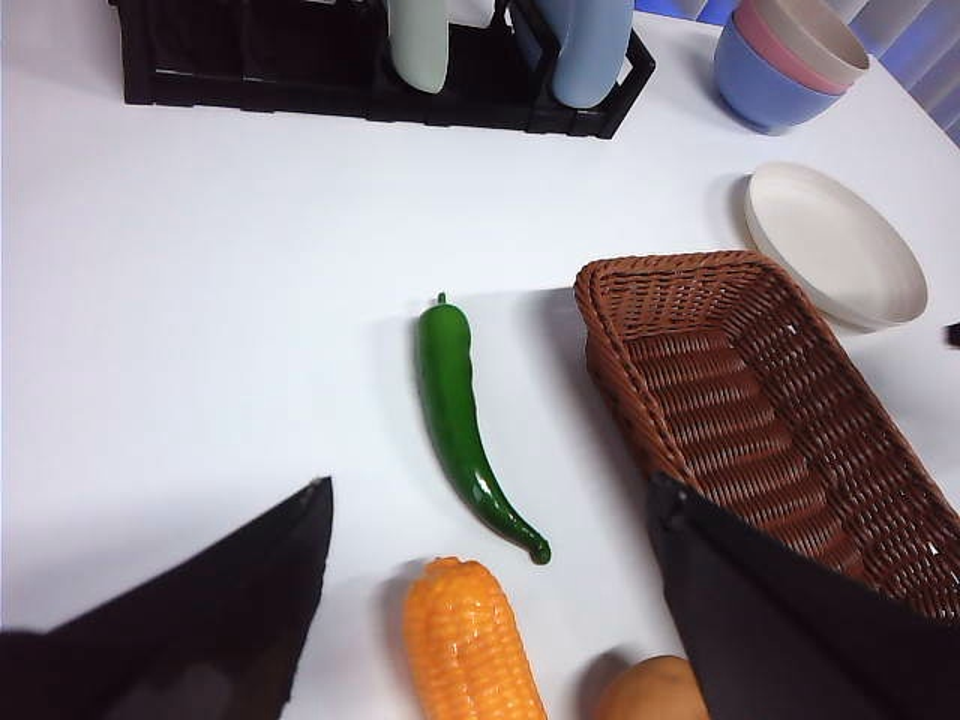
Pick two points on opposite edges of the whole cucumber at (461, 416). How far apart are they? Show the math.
Real size ≈ 14.0 cm
Edge pixels: (424, 313), (506, 538)
Size in pixels = √((506 − 424)² + (538 − 313)²) = 239 px
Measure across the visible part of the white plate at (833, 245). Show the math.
Real size ≈ 19.9 cm
Edge pixels: (755, 171), (912, 320)
Size in pixels = √((912 − 755)² + (320 − 171)²) = 216 px
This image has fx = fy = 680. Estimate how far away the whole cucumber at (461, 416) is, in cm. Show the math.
Distance = focal length × real size / size in pixels = 680 × 14.0 / 239 = 39.8 cm
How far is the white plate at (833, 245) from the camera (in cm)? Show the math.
Distance = focal length × real size / size in pixels = 680 × 19.9 / 216 = 62.6 cm
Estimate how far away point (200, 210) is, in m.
0.421
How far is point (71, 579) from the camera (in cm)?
28.9
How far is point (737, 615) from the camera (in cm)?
9.6
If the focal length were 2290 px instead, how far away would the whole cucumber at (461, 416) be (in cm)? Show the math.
Distance = focal length × real size / size in pixels = 2290 × 14.0 / 239 = 134.1 cm
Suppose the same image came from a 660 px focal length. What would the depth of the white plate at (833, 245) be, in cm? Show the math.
Distance = focal length × real size / size in pixels = 660 × 19.9 / 216 = 60.8 cm
